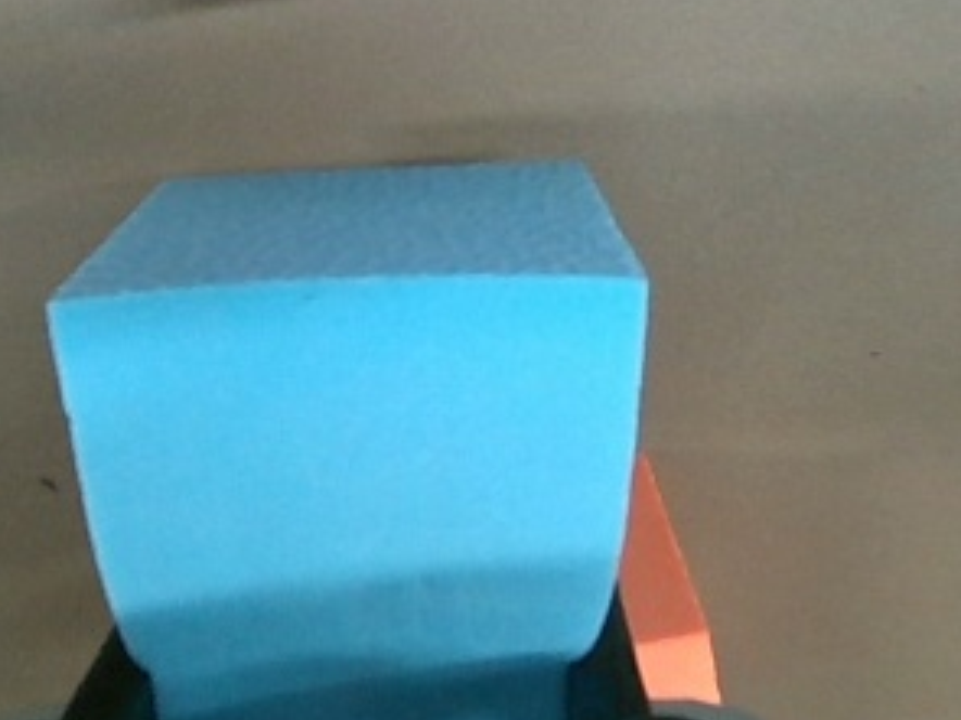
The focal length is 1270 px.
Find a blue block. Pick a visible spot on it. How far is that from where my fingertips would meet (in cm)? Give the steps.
Where the fingertips would meet: at (377, 646), depth ≈ 16.4 cm
Blue block: at (356, 386), depth ≈ 12.6 cm
Ahead = object depth - fingertip depth = 12.6 - 16.4 = -3.8 cm
Right of the fingertips ≈ 0.0 cm
Down from the fingertips ≈ -4.0 cm
Distance = √(ahead² + right² + down²) = √((-3.8)² + 0.0² + (-4.0)²) = 5.5 cm
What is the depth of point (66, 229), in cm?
22.1
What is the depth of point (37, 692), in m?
0.246
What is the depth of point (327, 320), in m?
0.125
